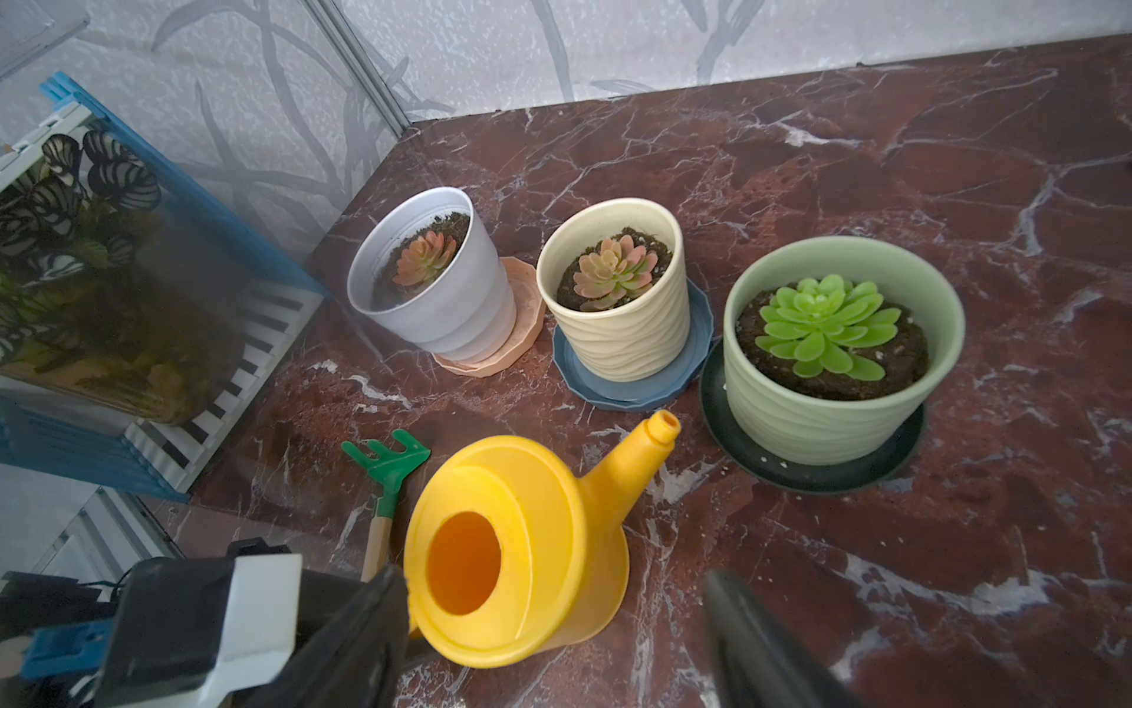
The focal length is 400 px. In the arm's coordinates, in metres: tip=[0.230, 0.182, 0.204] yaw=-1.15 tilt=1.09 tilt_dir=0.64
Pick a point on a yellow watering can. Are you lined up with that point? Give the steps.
Yellow watering can: pixel (516, 551)
Spot straight below the gripper: (673, 619)
Error right in the picture: about -0.047 m
Error up in the picture: about 0.020 m
Picture right, in the arm's axes = (cos(yaw), sin(yaw)) = (cos(-1.15), sin(-1.15)) = (0.408, -0.913)
Picture up, in the arm's axes = (-sin(yaw), cos(yaw)) = (0.913, 0.408)
Move = error right * picture right + error up * picture up = -0.047 * (0.408, -0.913) + 0.020 * (0.913, 0.408) = (-0.001, 0.051) m
Goal = tip + move = (0.230, 0.182) + (-0.001, 0.051) = (0.229, 0.233) m
Distance to move = sqrt((-0.001)^2 + 0.051^2) = 0.051 m
Lined up (within 0.02 m)? 0.051 >= 0.02, so no
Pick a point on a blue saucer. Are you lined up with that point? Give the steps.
Blue saucer: pixel (634, 396)
Spot straight below the gripper: (673, 619)
Error right in the picture: about -0.008 m
Error up in the picture: about 0.144 m
Picture right, in the arm's axes = (cos(yaw), sin(yaw)) = (cos(-1.15), sin(-1.15)) = (0.408, -0.913)
Picture up, in the arm's axes = (-sin(yaw), cos(yaw)) = (0.913, 0.408)
Move = error right * picture right + error up * picture up = -0.008 * (0.408, -0.913) + 0.144 * (0.913, 0.408) = (0.128, 0.066) m
Goal = tip + move = (0.230, 0.182) + (0.128, 0.066) = (0.358, 0.248) m
Distance to move = sqrt(0.128^2 + 0.066^2) = 0.144 m
Lined up (within 0.02 m)? 0.144 >= 0.02, so no
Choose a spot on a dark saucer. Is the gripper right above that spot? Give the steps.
Dark saucer: pixel (843, 478)
Spot straight below the gripper: (673, 619)
Error right in the picture: about 0.113 m
Error up in the picture: about 0.069 m
Picture right, in the arm's axes = (cos(yaw), sin(yaw)) = (cos(-1.15), sin(-1.15)) = (0.408, -0.913)
Picture up, in the arm's axes = (-sin(yaw), cos(yaw)) = (0.913, 0.408)
Move = error right * picture right + error up * picture up = 0.113 * (0.408, -0.913) + 0.069 * (0.913, 0.408) = (0.109, -0.075) m
Goal = tip + move = (0.230, 0.182) + (0.109, -0.075) = (0.339, 0.107) m
Distance to move = sqrt(0.109^2 + (-0.075)^2) = 0.132 m
Lined up (within 0.02 m)? 0.132 >= 0.02, so no
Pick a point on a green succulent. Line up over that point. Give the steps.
Green succulent: pixel (819, 318)
Spot straight below the gripper: (673, 619)
Error right in the picture: about 0.108 m
Error up in the picture: about 0.127 m
Picture right, in the arm's axes = (cos(yaw), sin(yaw)) = (cos(-1.15), sin(-1.15)) = (0.408, -0.913)
Picture up, in the arm's axes = (-sin(yaw), cos(yaw)) = (0.913, 0.408)
Move = error right * picture right + error up * picture up = 0.108 * (0.408, -0.913) + 0.127 * (0.913, 0.408) = (0.160, -0.047) m
Goal = tip + move = (0.230, 0.182) + (0.160, -0.047) = (0.390, 0.135) m
Distance to move = sqrt(0.160^2 + (-0.047)^2) = 0.167 m
Lined up before the move (within 0.02 m)? 0.167 >= 0.02, so no
